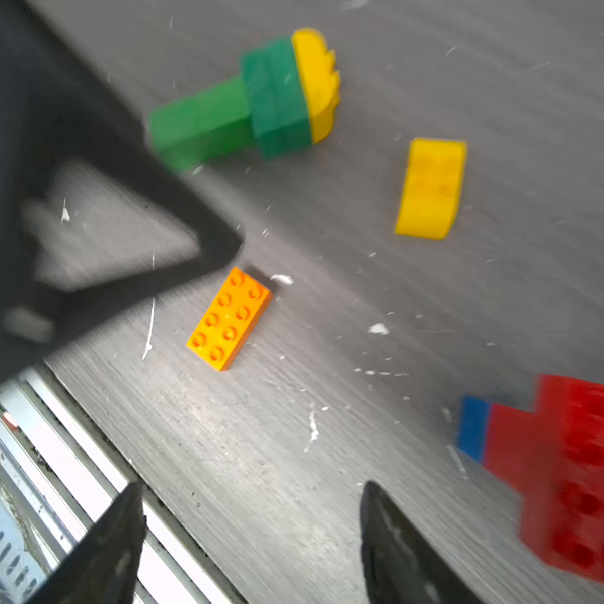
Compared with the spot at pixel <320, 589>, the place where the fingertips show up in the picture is higher.
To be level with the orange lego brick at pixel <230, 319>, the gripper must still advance 137 millimeters.
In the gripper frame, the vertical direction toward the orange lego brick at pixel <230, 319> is down.
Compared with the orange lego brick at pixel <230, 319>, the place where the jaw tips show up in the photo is lower.
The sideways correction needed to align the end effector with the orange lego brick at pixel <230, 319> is 21 millimeters to the left.
